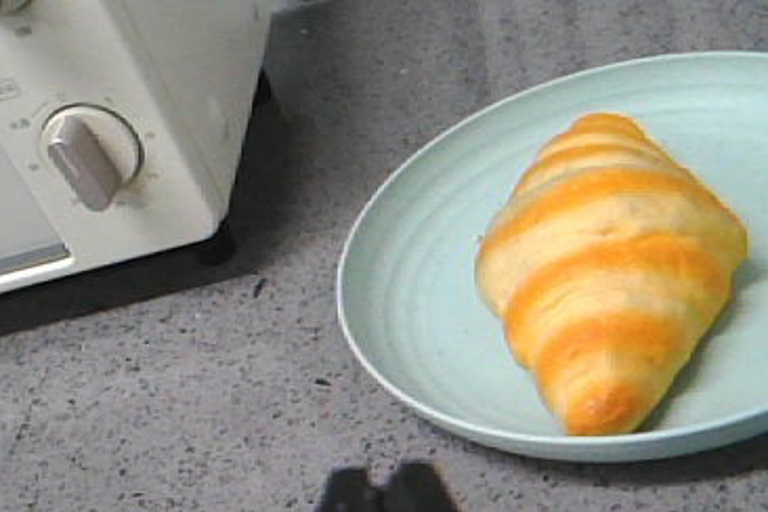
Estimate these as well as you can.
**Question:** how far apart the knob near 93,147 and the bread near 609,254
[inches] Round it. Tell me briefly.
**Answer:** Around 8 inches, point to point.

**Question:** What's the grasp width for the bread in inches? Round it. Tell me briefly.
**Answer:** Maybe 3 inches.

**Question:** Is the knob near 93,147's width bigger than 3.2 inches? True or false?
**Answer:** false

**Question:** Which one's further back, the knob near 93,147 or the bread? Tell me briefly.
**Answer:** I'd go with the knob.

